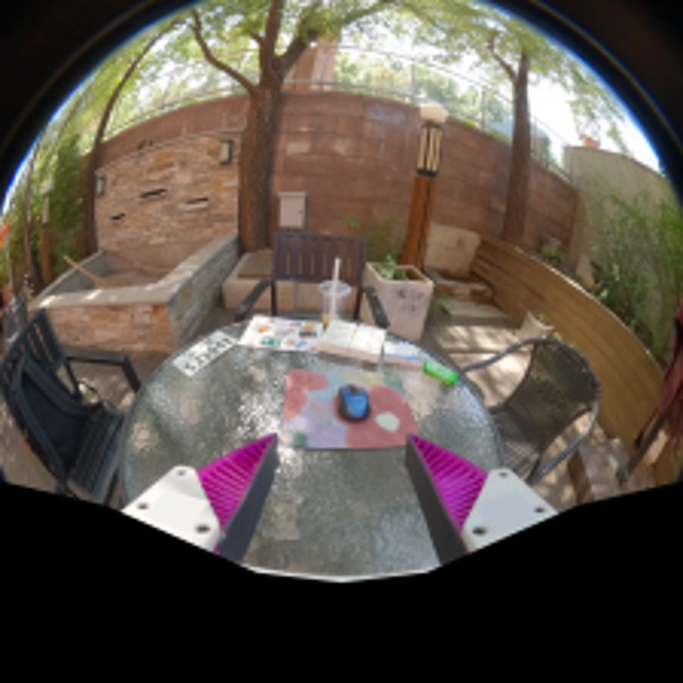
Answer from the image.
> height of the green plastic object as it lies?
0.8 inches.
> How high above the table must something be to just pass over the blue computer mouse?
1.3 inches.
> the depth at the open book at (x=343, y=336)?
26.7 inches.
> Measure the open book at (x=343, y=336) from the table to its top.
1.3 inches.
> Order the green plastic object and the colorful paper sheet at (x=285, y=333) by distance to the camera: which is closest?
The green plastic object.
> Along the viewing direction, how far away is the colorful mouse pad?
20.0 inches.
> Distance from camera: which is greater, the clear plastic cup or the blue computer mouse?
The clear plastic cup.
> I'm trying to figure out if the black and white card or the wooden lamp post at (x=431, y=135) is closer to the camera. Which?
The black and white card.
